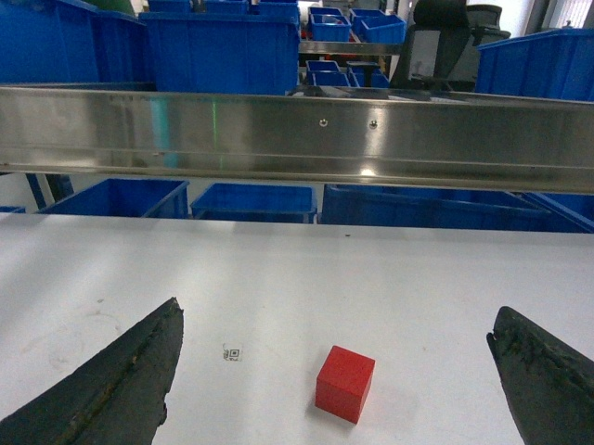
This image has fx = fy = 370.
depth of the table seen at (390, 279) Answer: 17 in
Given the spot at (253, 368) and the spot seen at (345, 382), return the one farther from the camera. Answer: the spot at (253, 368)
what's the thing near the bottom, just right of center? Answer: It's a small red block with a hexagonal shape.
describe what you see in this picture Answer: Two black gripper fingers reach in over a white table with a red hexagonal block on it, with a long metal beam and blue crates in the background.
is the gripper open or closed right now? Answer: The gripper is open.
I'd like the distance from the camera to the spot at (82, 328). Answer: 14 in
